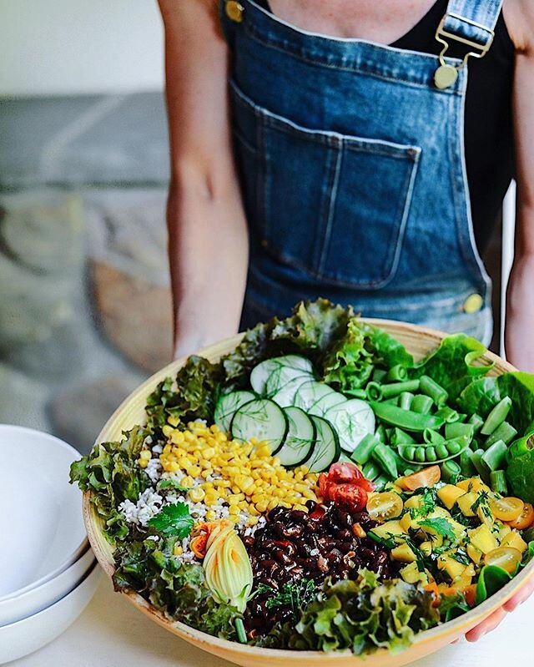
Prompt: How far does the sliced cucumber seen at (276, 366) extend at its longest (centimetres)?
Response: around 4.9 centimetres

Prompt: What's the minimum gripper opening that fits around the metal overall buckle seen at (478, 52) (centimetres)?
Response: Probably around 4.1 centimetres.

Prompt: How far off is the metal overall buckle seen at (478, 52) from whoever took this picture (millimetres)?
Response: It's about 936 millimetres away.

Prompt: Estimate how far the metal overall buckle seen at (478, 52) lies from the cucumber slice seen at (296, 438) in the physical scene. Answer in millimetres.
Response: 341 millimetres or so.

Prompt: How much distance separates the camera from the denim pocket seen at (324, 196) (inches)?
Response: I'd estimate 40.7 inches.

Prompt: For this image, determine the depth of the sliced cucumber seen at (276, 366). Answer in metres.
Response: Close to 0.929 metres.

